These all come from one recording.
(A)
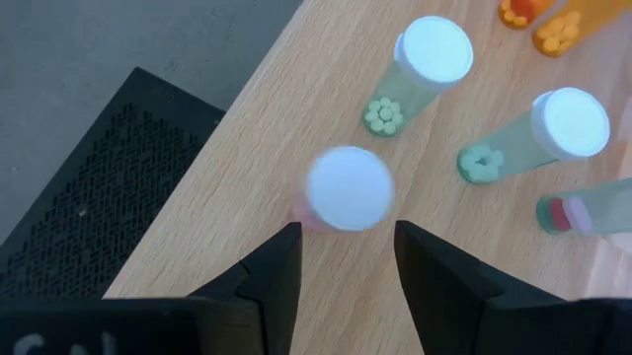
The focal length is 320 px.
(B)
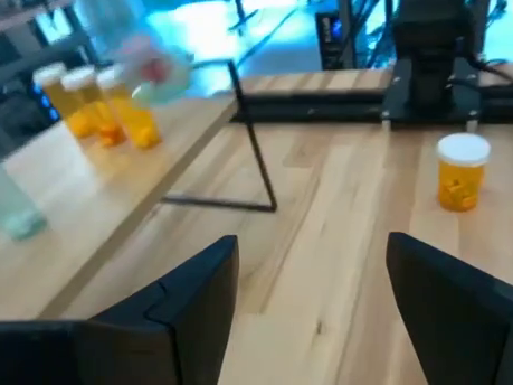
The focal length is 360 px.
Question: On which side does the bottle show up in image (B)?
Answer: left

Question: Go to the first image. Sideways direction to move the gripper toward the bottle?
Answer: right

